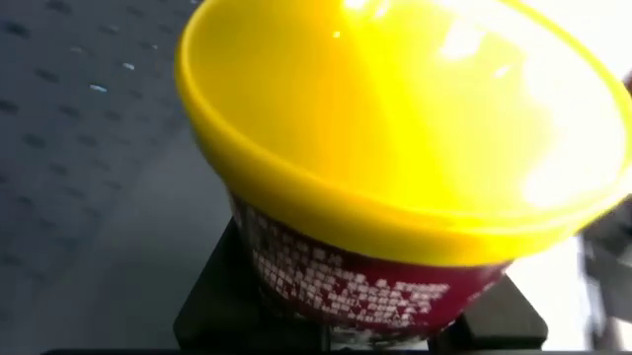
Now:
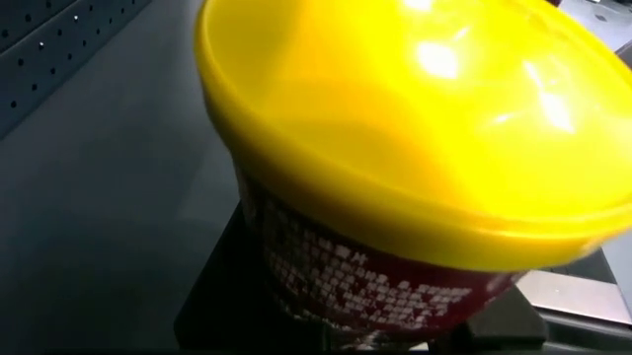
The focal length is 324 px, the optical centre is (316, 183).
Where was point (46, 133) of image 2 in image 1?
[184, 149]
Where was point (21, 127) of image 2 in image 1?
[163, 142]
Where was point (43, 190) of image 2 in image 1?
[188, 207]
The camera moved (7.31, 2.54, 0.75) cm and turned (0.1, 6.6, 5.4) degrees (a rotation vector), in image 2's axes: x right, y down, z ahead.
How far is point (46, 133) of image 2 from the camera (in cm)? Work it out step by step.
Match in image 1: (184, 149)
Lens distortion: small
Corrected for the turn = (184, 149) rotated by (-0.1, -6.6, -5.4) degrees = (135, 163)
Shift in x = 135 - 46 = 89 px
Pixels from centre = 135 - 316 = -181 px
Depth = (focal length × move right - pixels from centre × move ahead) / shift = (324 × 7.31 - (-181) × 0.75) / 89 = (2368.44 - (-135.75)) / 89 = 2504.19 / 89 = 28.1 cm
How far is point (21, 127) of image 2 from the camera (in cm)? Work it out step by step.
Match in image 1: (163, 142)
Lens distortion: small
Corrected for the turn = (163, 142) rotated by (-0.1, -6.6, -5.4) degrees = (111, 157)
Shift in x = 111 - 21 = 90 px
Pixels from centre = 111 - 316 = -205 px
Depth = (focal length × move right - pixels from centre × move ahead) / shift = (324 × 7.31 - (-205) × 0.75) / 90 = (2368.44 - (-153.75)) / 90 = 2522.19 / 90 = 28.0 cm
